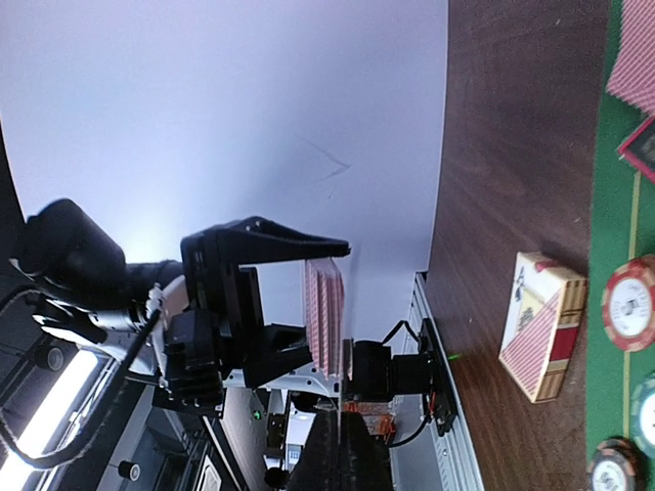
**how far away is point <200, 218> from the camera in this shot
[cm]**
62.4 cm

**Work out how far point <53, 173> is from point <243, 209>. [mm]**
463 mm

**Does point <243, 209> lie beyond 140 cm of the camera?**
No

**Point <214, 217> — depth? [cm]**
62.3 cm

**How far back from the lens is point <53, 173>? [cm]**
58.3 cm

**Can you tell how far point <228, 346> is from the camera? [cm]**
21.4 cm

